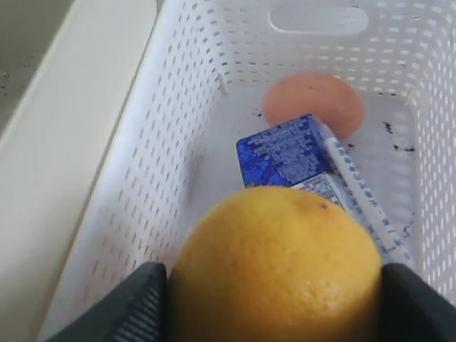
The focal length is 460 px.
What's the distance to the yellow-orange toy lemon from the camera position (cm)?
roughly 9 cm

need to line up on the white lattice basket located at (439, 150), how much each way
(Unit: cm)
right: 8 cm, up: 0 cm

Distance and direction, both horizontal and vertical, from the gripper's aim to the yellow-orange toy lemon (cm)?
left: 0 cm, up: 2 cm

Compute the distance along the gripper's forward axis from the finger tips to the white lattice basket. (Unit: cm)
roughly 11 cm

